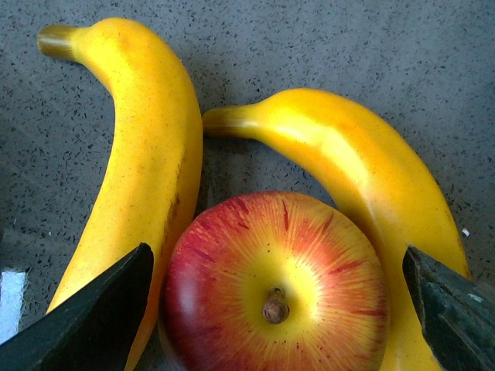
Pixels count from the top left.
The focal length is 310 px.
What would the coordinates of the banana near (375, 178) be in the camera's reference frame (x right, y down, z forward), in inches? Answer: [2.1, -0.2, 4.9]
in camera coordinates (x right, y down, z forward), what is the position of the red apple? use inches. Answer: [0.3, 1.1, 3.4]
